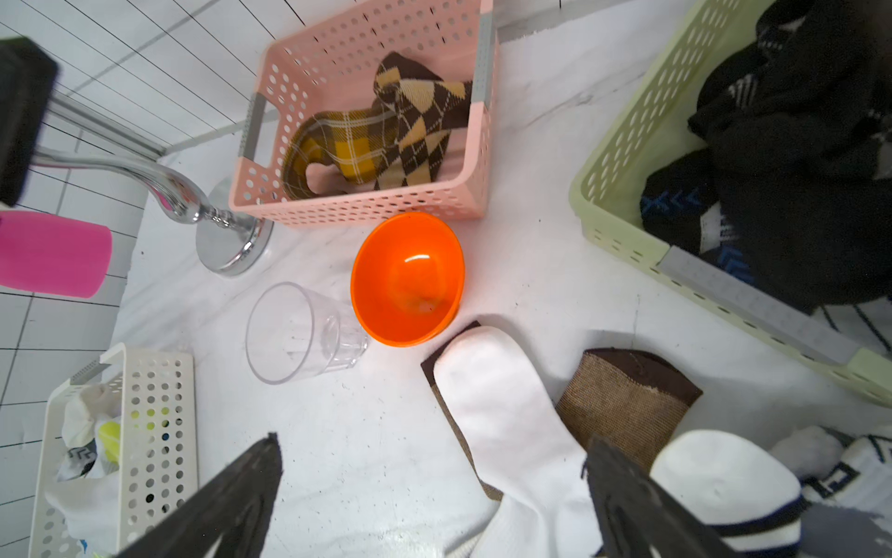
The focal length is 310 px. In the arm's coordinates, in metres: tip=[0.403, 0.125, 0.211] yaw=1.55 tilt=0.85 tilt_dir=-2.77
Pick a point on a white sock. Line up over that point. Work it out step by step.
White sock: at (501, 401)
Spot straight below the gripper: (523, 413)
Gap right in the image ≈ -0.018 m
Gap up in the image ≈ 0.008 m
Image right, in the arm's axes = (cos(yaw), sin(yaw)) = (cos(1.55), sin(1.55)) = (0.021, 1.000)
Image up, in the arm's axes = (-sin(yaw), cos(yaw)) = (-1.000, 0.021)
Move = gap right × image right + gap up × image up = -0.018 × (0.021, 1.000) + 0.008 × (-1.000, 0.021) = (-0.008, -0.018) m
New position = tip + move = (0.403, 0.125) + (-0.008, -0.018) = (0.395, 0.107) m
Length of the move = √((-0.008)² + (-0.018)²) = 0.01970 m
Already lined up (within 0.02 m)? 0.01970 < 0.02, so yes
